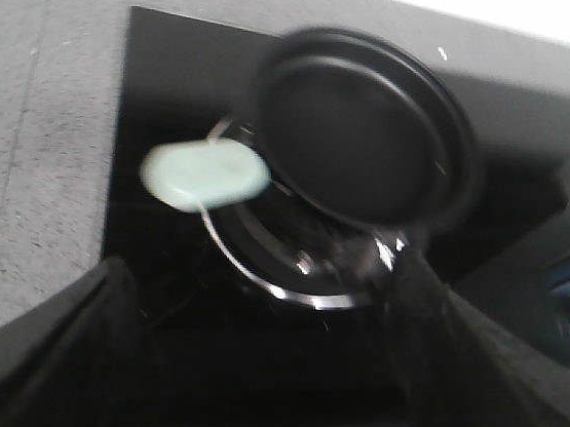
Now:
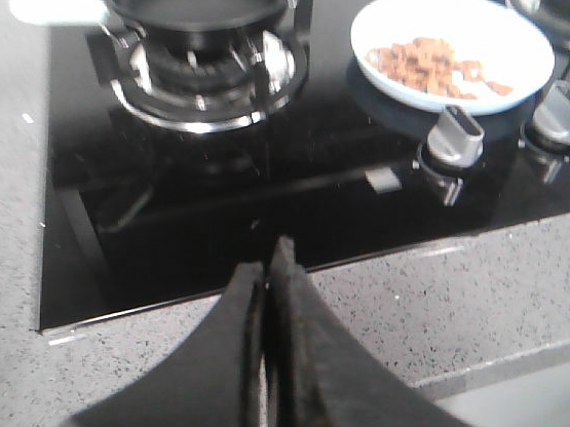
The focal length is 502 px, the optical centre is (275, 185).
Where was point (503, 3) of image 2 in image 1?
out of view
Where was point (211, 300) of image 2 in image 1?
out of view
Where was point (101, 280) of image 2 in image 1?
out of view
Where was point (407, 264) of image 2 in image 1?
out of view
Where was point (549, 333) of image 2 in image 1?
out of view
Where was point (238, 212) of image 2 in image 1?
out of view
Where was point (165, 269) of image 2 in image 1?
out of view
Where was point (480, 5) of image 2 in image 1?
out of view
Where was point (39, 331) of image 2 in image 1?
out of view
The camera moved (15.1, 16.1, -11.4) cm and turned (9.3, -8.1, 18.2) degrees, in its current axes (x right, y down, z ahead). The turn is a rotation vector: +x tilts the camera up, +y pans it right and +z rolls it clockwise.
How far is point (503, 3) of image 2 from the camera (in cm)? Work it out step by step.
In image 1: out of view, so can't triangulate
Depth by eye ≈ 58.7 cm
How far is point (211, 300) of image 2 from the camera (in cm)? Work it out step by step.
In image 1: out of view, so can't triangulate
Depth by eye ≈ 32.3 cm
